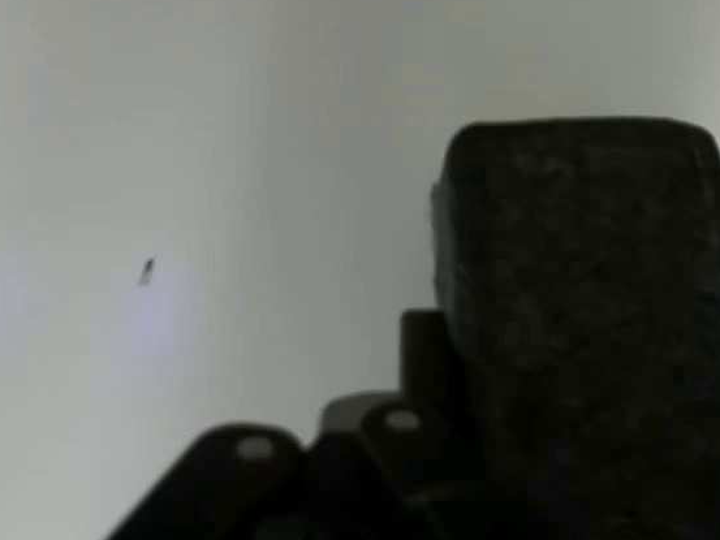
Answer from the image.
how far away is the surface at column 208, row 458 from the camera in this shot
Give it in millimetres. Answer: 115
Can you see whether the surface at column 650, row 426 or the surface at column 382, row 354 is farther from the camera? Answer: surface at column 382, row 354
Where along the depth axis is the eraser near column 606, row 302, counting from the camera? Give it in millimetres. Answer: 145
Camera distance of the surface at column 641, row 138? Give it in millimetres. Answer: 157
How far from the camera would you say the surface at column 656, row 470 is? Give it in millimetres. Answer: 135
